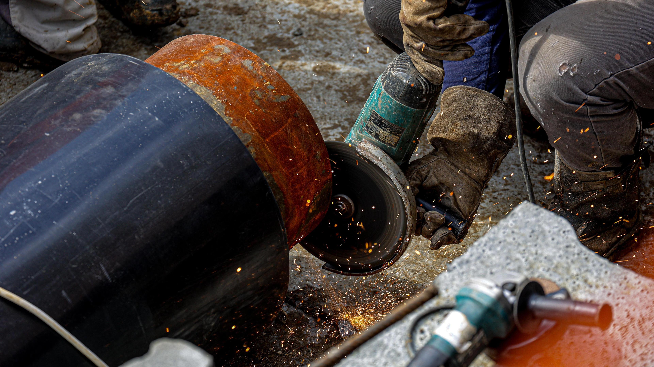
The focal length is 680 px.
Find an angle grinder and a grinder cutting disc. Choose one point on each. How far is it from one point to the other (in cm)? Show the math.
Angle grinder: at (377, 178), depth: about 112.5 cm
Grinder cutting disc: at (360, 216), depth: about 117.7 cm
Offset across the image: about 7.0 cm
Depth offset = 117.7 - 112.5 = 5.2 cm
Total distance = sqrt(offset across the image^2 + depth offset^2) = sqrt(7.0^2 + 5.2^2) = 8.7 cm
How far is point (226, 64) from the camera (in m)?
1.020
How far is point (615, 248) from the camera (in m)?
1.258
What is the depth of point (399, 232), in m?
1.131
